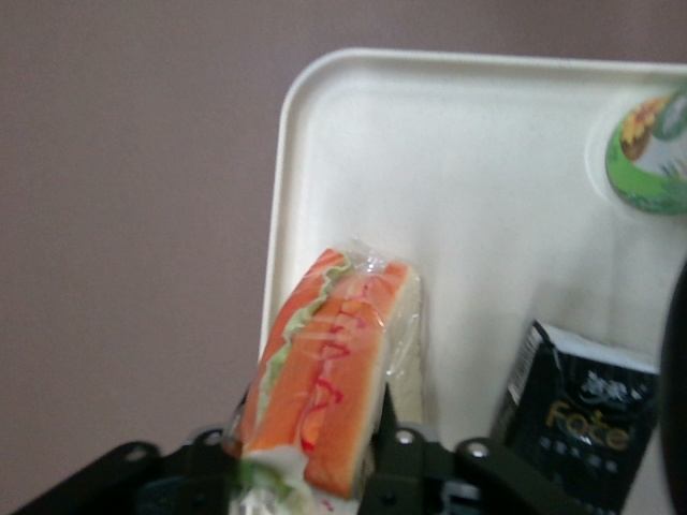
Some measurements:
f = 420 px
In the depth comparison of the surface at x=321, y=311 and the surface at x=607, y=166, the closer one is the surface at x=321, y=311.
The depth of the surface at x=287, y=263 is twenty centimetres.
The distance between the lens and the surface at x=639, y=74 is seventeen centimetres.
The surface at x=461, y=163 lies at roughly nineteen centimetres from the camera.
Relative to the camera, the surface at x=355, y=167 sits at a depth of twenty centimetres.
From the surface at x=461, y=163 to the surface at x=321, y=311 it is ten centimetres.
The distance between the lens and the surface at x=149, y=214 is twenty-two centimetres.
